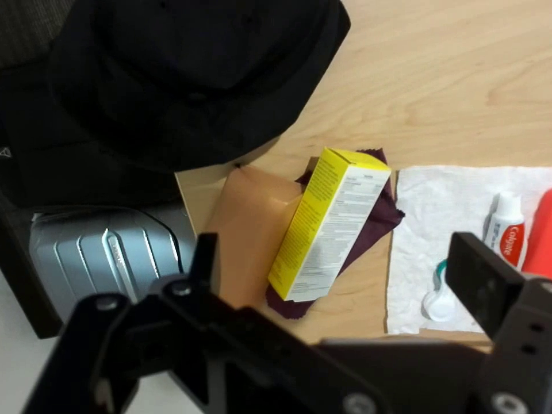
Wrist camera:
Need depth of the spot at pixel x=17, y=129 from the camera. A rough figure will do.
35 inches
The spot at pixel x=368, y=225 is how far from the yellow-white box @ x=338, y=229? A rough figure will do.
2 inches
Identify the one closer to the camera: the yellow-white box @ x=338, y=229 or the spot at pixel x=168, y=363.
The spot at pixel x=168, y=363
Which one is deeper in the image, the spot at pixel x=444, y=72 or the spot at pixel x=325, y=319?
The spot at pixel x=325, y=319
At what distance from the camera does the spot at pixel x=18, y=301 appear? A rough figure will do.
47 inches
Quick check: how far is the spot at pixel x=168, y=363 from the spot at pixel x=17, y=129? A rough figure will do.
38 inches
